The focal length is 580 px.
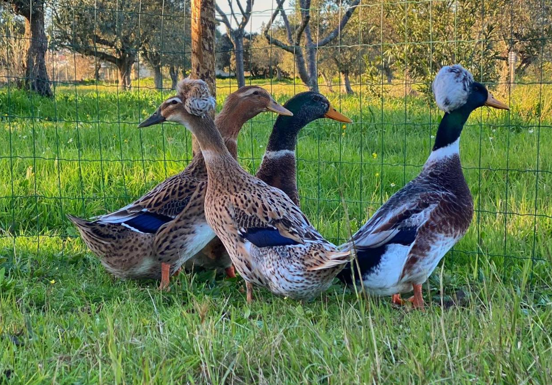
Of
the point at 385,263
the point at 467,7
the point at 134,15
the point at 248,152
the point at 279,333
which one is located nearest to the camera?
the point at 279,333

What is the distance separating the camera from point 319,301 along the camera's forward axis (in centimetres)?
372

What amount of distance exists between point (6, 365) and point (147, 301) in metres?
1.34

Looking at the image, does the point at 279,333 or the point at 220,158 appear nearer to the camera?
the point at 279,333

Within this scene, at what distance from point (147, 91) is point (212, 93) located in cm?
1152

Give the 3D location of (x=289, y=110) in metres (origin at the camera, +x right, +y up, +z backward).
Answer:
(0.10, 0.61, -4.35)

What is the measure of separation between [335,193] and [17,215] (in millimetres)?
2986

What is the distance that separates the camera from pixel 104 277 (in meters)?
4.17

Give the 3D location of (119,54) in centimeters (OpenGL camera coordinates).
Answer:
(-680, 598, -2535)

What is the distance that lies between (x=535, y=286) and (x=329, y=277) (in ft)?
4.24

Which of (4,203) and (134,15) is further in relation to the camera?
(134,15)

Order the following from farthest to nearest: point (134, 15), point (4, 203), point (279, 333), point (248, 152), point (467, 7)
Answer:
point (134, 15), point (467, 7), point (248, 152), point (4, 203), point (279, 333)

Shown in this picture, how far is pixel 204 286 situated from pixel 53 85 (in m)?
2.39

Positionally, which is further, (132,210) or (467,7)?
(467,7)

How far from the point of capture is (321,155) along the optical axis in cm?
680

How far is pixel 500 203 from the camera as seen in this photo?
5.26m

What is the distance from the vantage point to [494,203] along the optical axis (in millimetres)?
5319

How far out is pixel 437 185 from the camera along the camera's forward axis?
3.84m

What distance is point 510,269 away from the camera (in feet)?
13.8

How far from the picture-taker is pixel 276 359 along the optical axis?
239 centimetres

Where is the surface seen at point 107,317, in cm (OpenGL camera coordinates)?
(-82, -61, -284)

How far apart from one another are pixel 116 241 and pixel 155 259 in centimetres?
28

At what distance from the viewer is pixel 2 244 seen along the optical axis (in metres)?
4.70
